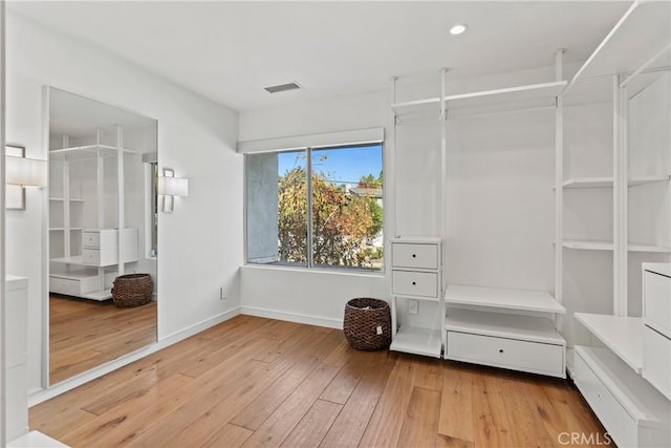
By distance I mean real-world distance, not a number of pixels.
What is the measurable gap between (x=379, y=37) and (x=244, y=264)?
9.58ft

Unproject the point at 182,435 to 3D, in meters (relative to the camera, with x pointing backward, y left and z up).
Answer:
(-1.75, 0.85, -1.17)

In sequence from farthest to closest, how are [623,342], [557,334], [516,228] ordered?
[516,228]
[557,334]
[623,342]

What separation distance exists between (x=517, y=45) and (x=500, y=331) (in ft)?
7.05

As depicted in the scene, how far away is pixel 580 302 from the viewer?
262 centimetres

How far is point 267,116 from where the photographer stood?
12.4 feet

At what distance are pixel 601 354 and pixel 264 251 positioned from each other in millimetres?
3292

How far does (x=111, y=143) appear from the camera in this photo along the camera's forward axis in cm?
248

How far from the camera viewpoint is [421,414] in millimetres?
1929

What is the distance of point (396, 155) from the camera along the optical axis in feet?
10.4

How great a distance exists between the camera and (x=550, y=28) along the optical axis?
214cm

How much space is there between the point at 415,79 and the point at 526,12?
107cm

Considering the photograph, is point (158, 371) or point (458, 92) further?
point (458, 92)

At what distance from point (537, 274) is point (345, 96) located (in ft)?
8.21

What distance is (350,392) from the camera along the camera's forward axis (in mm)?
2170

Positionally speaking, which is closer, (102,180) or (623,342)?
(623,342)

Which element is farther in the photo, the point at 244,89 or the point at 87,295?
the point at 244,89

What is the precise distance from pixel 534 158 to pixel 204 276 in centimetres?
338

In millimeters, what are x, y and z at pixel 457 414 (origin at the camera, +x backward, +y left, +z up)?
(-1928, -746, -1165)

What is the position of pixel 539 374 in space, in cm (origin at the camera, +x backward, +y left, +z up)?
(-228, -148, -108)

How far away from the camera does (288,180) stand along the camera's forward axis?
150 inches

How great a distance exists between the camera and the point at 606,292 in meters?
2.55

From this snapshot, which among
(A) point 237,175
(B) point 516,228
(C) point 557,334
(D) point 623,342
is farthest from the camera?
(A) point 237,175
